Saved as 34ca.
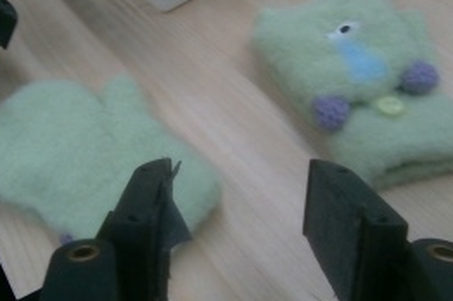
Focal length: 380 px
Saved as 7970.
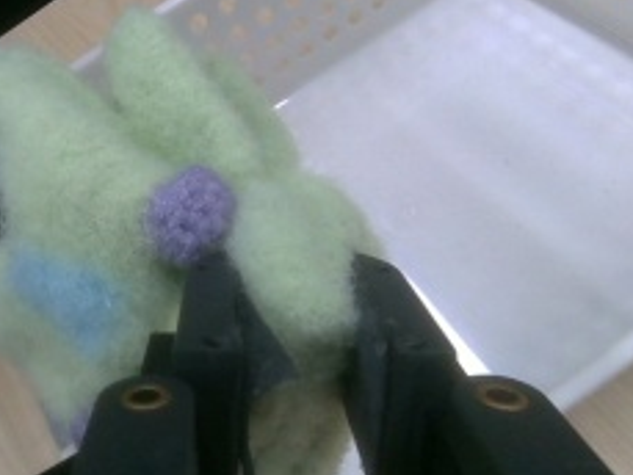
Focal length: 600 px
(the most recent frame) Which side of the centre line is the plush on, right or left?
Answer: Left.
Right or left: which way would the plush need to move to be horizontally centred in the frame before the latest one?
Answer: Left.
